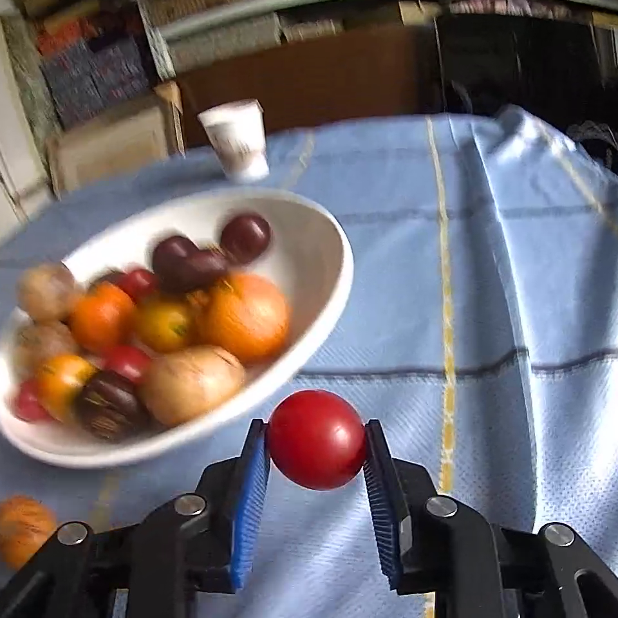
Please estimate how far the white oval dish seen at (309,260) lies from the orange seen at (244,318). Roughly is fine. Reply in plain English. The distance is about 3 in.
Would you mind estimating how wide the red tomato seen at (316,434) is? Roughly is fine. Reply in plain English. It measures about 1 in.
